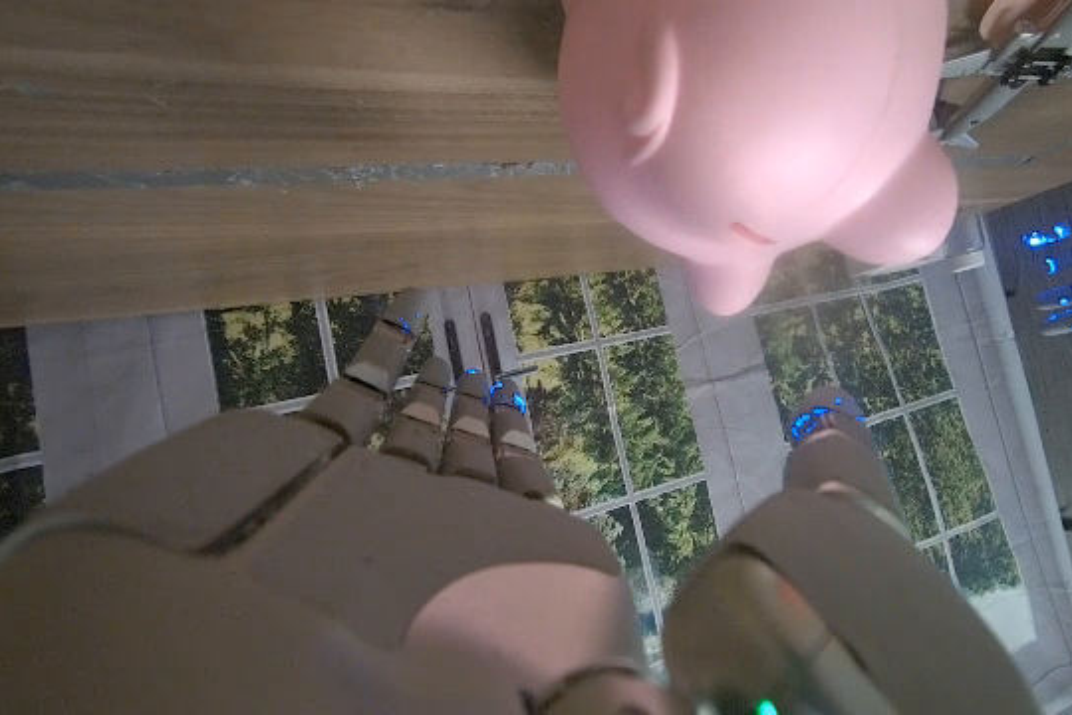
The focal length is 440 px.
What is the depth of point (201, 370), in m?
0.470
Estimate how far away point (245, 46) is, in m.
0.182
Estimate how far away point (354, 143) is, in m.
0.253
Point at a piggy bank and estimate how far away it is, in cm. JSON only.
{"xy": [747, 106], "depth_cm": 11.8}
